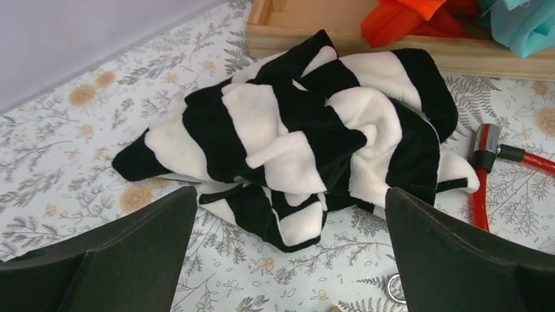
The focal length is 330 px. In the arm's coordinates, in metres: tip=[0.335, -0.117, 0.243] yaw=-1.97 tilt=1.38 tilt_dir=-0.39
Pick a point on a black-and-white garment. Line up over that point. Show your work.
Black-and-white garment: at (319, 129)
Where the gripper would land: (309, 274)
Gap right in the image ≈ 0.017 m
Gap up in the image ≈ 0.118 m
Image right, in the arm's axes = (cos(yaw), sin(yaw)) = (cos(-1.97), sin(-1.97)) = (-0.389, -0.921)
Image up, in the arm's axes = (-sin(yaw), cos(yaw)) = (0.921, -0.389)
Move = gap right × image right + gap up × image up = 0.017 × (-0.389, -0.921) + 0.118 × (0.921, -0.389) = (0.102, -0.062) m
New position = tip + move = (0.335, -0.117) + (0.102, -0.062) = (0.437, -0.179) m
Length of the move = √(0.102² + (-0.062)²) = 0.119 m
Lined up already (within 0.02 m)? 0.119 ≥ 0.02, so no
